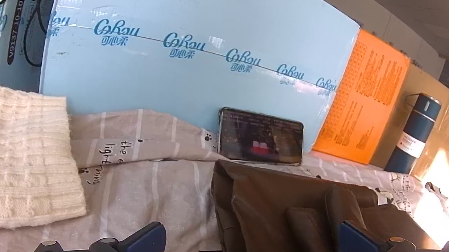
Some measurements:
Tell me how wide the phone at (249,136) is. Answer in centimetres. I'd estimate 7.2 centimetres.
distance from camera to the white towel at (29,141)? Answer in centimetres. Close to 16.4 centimetres.
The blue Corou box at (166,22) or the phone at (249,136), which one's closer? The blue Corou box is nearer.
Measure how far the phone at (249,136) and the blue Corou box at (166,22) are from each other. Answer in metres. My estimate is 0.197 metres.
